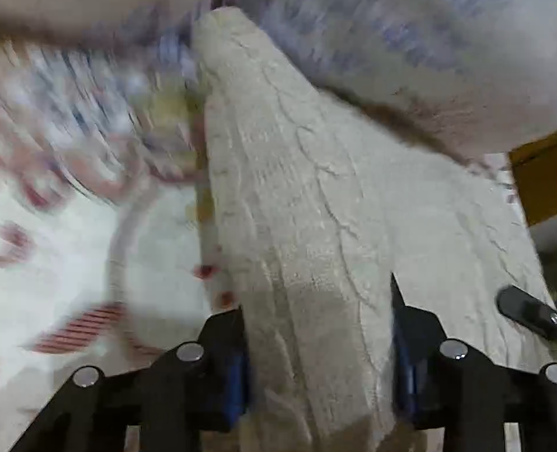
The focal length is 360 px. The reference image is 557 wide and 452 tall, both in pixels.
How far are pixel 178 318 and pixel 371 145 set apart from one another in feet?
0.701

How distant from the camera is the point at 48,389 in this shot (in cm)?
10.5

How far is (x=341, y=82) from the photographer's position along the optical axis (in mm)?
249

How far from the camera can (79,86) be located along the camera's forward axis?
15.1 centimetres

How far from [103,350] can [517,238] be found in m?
0.531

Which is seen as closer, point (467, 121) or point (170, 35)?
point (170, 35)

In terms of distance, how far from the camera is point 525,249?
458 millimetres

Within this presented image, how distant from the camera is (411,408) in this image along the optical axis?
0.072 meters

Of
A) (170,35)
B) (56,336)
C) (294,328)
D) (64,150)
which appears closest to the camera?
(294,328)

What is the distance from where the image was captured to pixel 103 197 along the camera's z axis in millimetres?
147

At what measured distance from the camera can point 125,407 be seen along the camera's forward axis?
0.234 feet

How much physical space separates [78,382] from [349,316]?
72 mm

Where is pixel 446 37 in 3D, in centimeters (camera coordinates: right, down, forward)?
(11.4, -13.1, 20.4)

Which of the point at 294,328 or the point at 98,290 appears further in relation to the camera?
the point at 98,290

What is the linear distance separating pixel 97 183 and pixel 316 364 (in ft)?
0.396

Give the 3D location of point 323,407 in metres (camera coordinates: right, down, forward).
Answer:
(0.010, 0.047, 0.083)

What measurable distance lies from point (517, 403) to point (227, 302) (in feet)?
0.421

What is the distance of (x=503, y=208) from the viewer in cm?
46.1

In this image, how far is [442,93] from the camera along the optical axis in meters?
0.261

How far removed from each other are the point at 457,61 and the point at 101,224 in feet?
0.836

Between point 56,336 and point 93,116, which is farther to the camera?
point 93,116

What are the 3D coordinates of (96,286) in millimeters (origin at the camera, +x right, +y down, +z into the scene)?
(-75, 25, 132)

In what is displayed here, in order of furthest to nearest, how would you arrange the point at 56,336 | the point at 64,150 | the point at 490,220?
the point at 490,220 → the point at 64,150 → the point at 56,336
